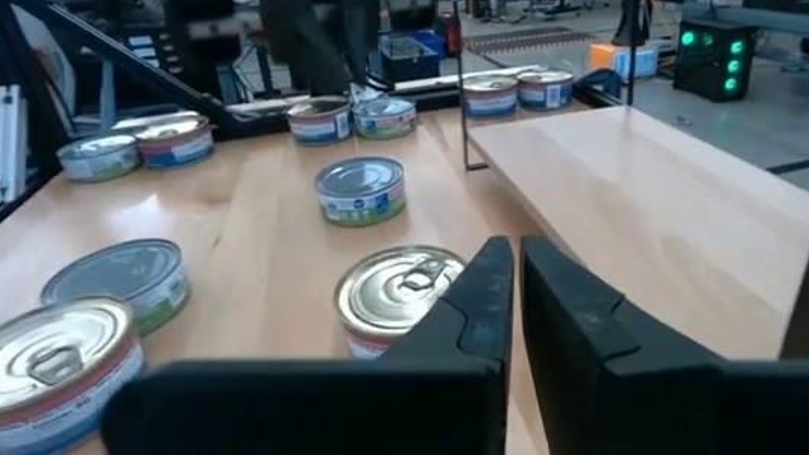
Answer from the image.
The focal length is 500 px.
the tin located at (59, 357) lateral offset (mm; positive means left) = 228
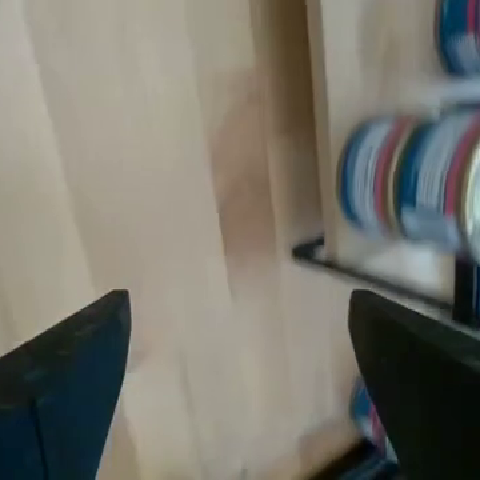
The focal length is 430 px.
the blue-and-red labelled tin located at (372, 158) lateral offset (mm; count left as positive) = -97
